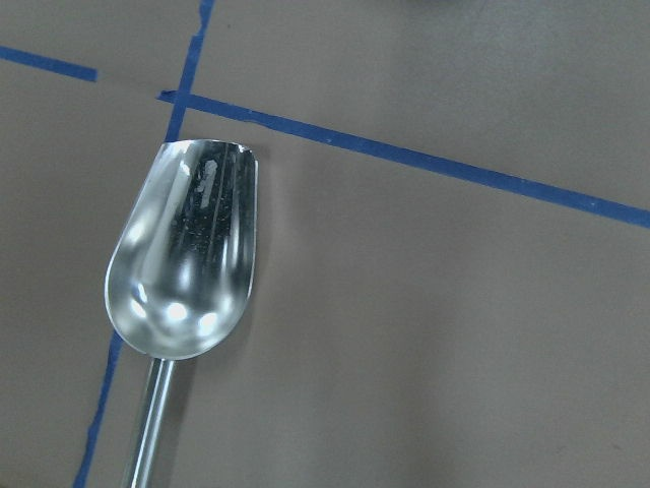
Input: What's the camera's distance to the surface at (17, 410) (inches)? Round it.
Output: Around 15 inches.
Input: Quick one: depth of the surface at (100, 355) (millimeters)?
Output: Around 355 millimeters.
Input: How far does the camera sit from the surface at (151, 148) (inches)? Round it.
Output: Around 14 inches.
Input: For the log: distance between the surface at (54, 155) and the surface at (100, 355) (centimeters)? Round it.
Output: Around 16 centimeters.
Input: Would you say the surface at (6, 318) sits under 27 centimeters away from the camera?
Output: No.
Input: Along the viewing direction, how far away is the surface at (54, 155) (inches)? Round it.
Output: Around 14 inches.
